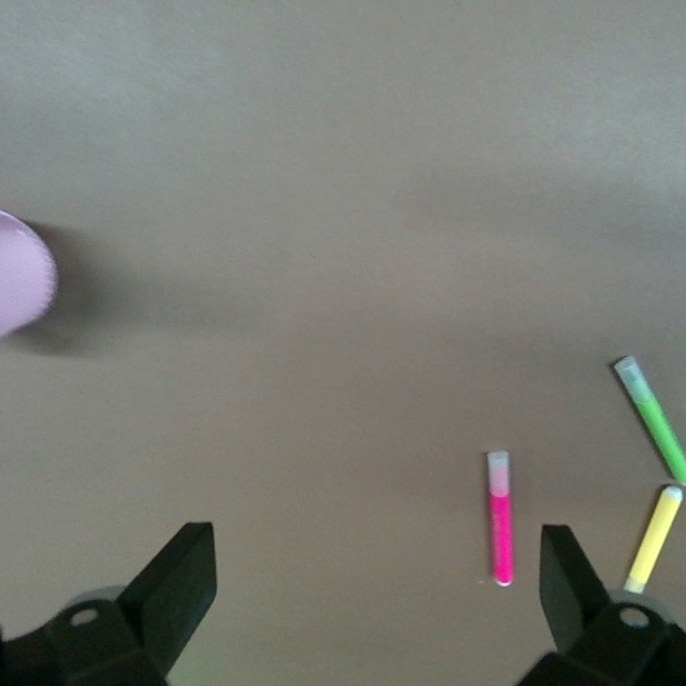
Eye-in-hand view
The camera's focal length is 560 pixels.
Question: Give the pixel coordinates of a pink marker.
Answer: x=500, y=518

